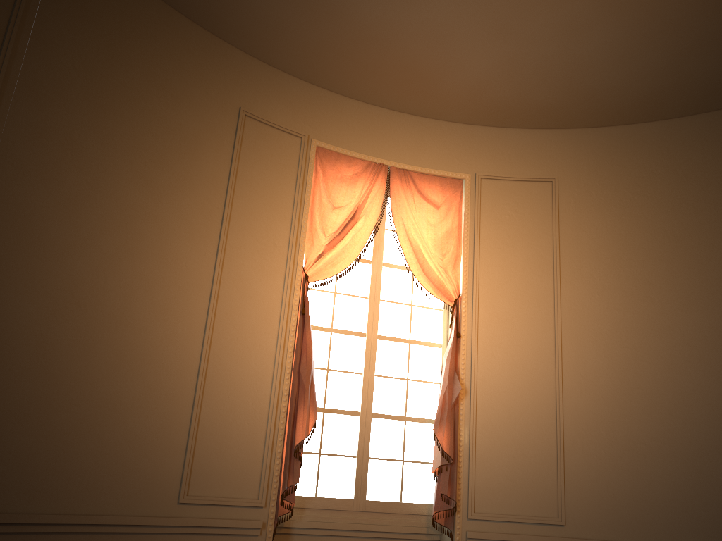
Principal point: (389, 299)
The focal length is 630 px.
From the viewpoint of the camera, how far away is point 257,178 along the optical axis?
464cm

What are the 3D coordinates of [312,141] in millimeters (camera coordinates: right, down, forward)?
(-614, -1260, 4978)

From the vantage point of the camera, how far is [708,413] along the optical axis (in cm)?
448

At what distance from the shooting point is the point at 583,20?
14.0 ft

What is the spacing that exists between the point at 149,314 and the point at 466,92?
302 centimetres

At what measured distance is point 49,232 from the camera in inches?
137

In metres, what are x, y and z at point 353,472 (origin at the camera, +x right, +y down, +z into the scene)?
(-0.27, 1.29, 4.65)

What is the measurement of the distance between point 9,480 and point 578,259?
164 inches

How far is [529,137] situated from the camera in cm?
550

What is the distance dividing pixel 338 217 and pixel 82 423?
7.76 feet

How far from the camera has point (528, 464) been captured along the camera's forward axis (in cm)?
466

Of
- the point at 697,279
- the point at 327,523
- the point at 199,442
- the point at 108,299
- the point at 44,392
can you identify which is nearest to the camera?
the point at 44,392

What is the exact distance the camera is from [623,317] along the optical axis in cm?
489

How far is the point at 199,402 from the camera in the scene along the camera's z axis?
4008 mm

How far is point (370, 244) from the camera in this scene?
5197mm

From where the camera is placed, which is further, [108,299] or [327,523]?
[327,523]

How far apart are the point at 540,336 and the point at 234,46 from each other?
10.7 ft

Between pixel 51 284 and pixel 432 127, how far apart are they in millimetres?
3321

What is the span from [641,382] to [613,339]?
1.23ft

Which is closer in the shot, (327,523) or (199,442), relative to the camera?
(199,442)

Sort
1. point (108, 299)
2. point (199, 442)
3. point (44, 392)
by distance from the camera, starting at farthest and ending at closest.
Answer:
point (199, 442)
point (108, 299)
point (44, 392)

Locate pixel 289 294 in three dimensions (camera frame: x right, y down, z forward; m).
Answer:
(-0.73, -0.03, 4.55)

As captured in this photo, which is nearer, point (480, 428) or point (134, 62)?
point (134, 62)
